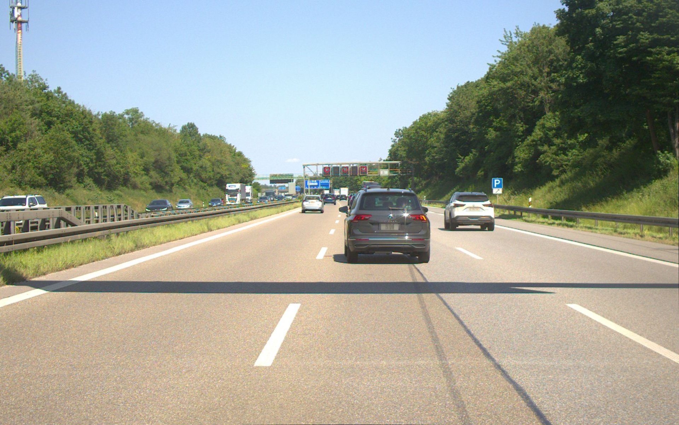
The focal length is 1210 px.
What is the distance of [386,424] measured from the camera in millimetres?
8086

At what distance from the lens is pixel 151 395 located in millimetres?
9195

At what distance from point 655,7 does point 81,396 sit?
5995cm

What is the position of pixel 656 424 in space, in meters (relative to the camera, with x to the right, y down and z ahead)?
(2.13, 1.43, 8.11)

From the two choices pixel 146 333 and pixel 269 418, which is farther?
pixel 146 333

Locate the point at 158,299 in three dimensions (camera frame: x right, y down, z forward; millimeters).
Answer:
(-2520, 1282, 17093)

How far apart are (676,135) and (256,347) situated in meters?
64.9

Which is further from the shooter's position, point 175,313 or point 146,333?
point 175,313

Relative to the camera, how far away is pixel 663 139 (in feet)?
232

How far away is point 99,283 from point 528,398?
12247 mm

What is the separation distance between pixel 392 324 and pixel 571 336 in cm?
221

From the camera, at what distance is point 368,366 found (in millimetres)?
10777

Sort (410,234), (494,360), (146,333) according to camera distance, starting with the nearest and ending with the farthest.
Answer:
(494,360) → (146,333) → (410,234)

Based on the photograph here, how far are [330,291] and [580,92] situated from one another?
176 feet

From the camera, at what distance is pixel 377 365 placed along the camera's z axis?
10.8 m

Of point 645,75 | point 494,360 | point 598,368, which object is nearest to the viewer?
point 598,368

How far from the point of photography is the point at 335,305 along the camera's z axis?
54.4ft

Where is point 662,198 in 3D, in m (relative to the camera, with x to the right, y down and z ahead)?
(15.47, -0.43, 57.52)

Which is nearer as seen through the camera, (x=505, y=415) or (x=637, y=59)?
(x=505, y=415)

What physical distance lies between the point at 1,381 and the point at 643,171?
66083mm

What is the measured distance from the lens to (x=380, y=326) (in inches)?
549

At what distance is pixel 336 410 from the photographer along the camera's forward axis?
858 cm

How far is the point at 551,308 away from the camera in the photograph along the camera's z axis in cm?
1609
